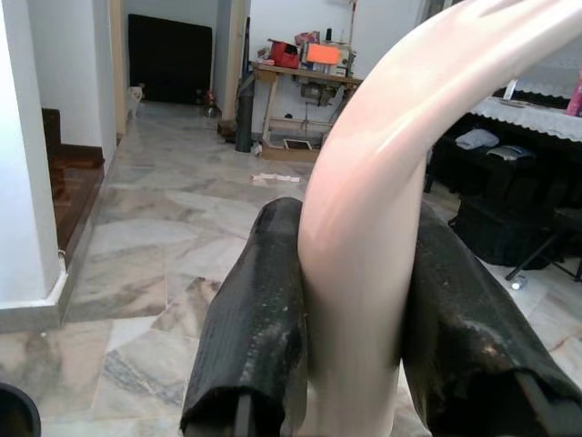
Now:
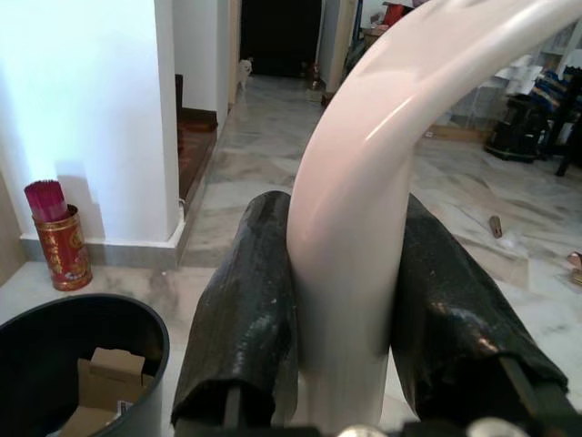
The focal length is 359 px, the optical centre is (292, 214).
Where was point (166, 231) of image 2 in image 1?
[44, 287]
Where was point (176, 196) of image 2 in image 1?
[55, 246]
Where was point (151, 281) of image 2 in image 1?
[27, 346]
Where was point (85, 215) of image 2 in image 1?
out of view
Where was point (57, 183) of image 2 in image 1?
out of view
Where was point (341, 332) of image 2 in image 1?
moved
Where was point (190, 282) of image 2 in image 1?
[76, 340]
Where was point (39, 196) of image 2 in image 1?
out of view
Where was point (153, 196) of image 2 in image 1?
[24, 251]
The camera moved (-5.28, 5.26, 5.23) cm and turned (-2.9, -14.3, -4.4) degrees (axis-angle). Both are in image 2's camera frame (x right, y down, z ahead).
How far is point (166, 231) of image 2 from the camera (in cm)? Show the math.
Match in image 1: (44, 287)
Lens distortion: small
Without the rotation = (44, 287) rotated by (2.9, 14.3, 4.4) degrees = (157, 247)
Shift in y = 247 − 231 = 16 px
Pixels from centre = 247 − 214 = 33 px
Depth = (focal length × move down − pixels from centre × move ahead) / shift = (359 × 5.26 − 33 × 5.23) / 16 = (1888.34 − 172.59) / 16 = 1715.75 / 16 = 107.2 cm
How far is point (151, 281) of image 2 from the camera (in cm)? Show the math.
Match in image 1: (27, 346)
Lens distortion: small
Without the rotation = (27, 346) rotated by (2.9, 14.3, 4.4) degrees = (142, 295)
Shift in y = 295 − 281 = 14 px
Pixels from centre = 295 − 214 = 81 px
Depth = (focal length × move down − pixels from centre × move ahead) / shift = (359 × 5.26 − 81 × 5.23) / 14 = (1888.34 − 423.63) / 14 = 1464.71 / 14 = 104.6 cm
